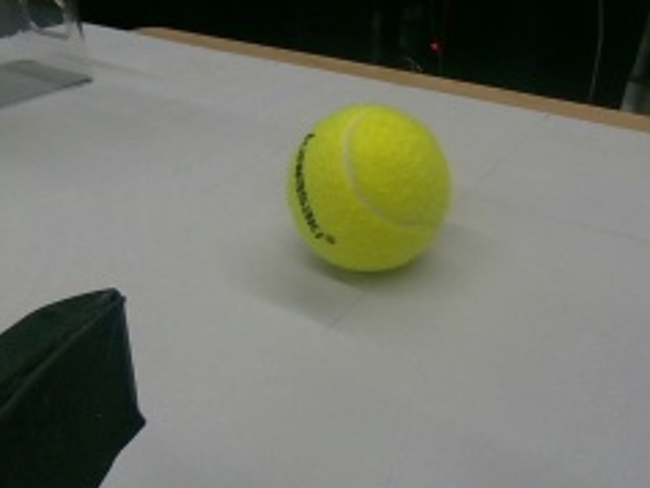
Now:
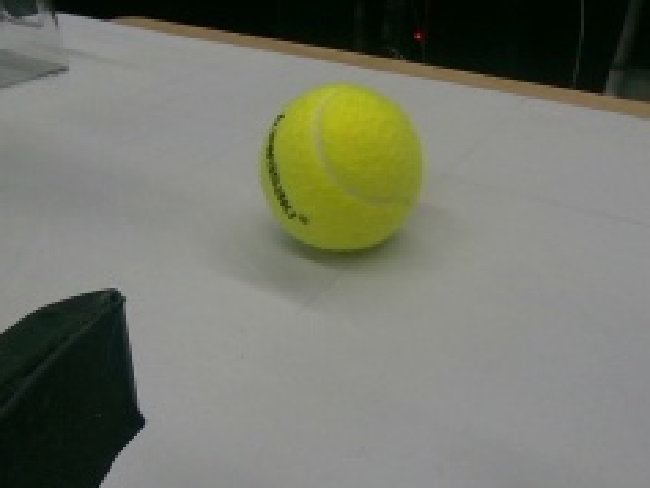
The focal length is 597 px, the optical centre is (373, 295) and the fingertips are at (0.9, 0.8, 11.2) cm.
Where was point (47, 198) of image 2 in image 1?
[71, 211]
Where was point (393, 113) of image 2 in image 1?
[423, 135]
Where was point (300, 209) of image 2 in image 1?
[327, 229]
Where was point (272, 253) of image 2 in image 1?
[298, 273]
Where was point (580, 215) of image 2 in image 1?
[604, 236]
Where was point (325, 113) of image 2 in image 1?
[355, 134]
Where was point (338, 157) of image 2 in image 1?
[368, 179]
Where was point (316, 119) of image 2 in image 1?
[347, 140]
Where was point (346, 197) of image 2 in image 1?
[375, 219]
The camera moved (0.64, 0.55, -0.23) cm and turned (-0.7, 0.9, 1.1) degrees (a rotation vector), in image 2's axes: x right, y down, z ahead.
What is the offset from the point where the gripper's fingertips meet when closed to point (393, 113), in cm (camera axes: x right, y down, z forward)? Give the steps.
Same point in image 1: (423, 135)
Lens distortion: small
With the camera's turn undone = (423, 135) rotated by (0.7, -0.9, -1.1) degrees = (411, 127)
Disparity in x = 411 − 393 = 18 px
Pixels from centre = 411 − 373 = 38 px
Depth = (focal length × move right − pixels from centre × move ahead) ÷ disparity = (597 × 0.64 − 38 × (-0.23)) ÷ 18 = (382.08 − (-8.74)) ÷ 18 = 390.82 ÷ 18 = 21.7 cm
Right of the camera = (x − centre x) × depth ÷ focal length = (393 − 373) × 21.7 ÷ 597 = 0.7 cm
Down from the camera = (y − centre y) × depth ÷ focal length = (113 − 295) × 21.7 ÷ 597 = -6.6 cm
Offset = (right, down, depth) − fingertips = (0.7, -6.6, 21.7) − (0.9, 0.8, 11.2) = (-0.2, -7.4, 10.5) cm
Between the fingers? no
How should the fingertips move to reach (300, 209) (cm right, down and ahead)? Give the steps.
Same point in image 1: (327, 229)
Lens distortion: small
With the camera's turn undone = (327, 229) rotated by (0.7, -0.9, -1.1) degrees = (316, 223)
Disparity in x = 316 − 300 = 16 px
Pixels from centre = 316 − 373 = -57 px
Depth = (focal length × move right − pixels from centre × move ahead) ÷ disparity = (597 × 0.64 − (-57) × (-0.23)) ÷ 16 = (382.08 − 13.11) ÷ 16 = 368.97 ÷ 16 = 23.1 cm
Right of the camera = (x − centre x) × depth ÷ focal length = (300 − 373) × 23.1 ÷ 597 = -2.8 cm
Down from the camera = (y − centre y) × depth ÷ focal length = (209 − 295) × 23.1 ÷ 597 = -3.3 cm
Offset = (right, down, depth) − fingertips = (-2.8, -3.3, 23.1) − (0.9, 0.8, 11.2) = (-3.7, -4.1, 11.9) cm
Between the fingers? no
